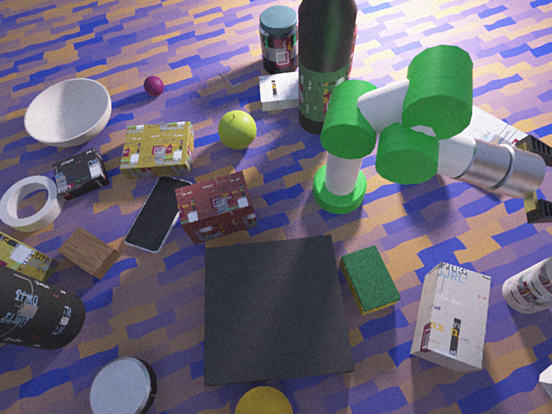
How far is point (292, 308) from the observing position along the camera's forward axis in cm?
50.4

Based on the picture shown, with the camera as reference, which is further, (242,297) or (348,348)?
(242,297)

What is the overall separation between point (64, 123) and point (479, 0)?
1.02m

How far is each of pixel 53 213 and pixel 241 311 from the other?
0.41 metres

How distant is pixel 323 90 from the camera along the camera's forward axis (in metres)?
0.59

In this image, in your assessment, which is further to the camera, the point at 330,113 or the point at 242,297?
the point at 242,297

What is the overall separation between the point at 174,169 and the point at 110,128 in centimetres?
20.8

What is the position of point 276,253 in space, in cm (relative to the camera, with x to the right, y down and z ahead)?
(0.1, 7.3, 54.4)

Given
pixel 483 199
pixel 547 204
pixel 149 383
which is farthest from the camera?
pixel 483 199

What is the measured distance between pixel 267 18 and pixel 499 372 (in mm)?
720

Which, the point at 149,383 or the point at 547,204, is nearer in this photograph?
the point at 547,204

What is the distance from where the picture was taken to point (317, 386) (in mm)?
492

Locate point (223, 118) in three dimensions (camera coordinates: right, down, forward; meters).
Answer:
(-0.099, -0.167, 0.653)

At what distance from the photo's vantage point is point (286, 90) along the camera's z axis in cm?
72.5

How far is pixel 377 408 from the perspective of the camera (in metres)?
0.47

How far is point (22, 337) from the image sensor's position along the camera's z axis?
456 mm

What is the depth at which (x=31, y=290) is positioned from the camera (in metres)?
0.45

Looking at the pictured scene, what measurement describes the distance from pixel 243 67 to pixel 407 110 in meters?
0.53

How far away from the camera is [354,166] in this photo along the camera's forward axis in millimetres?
518

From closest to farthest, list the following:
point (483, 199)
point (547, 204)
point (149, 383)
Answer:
point (547, 204), point (149, 383), point (483, 199)

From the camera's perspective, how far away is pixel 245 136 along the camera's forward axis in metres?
0.65

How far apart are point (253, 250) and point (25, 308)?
0.31m

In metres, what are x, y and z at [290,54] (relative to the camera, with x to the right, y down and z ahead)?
(0.031, -0.322, 0.733)
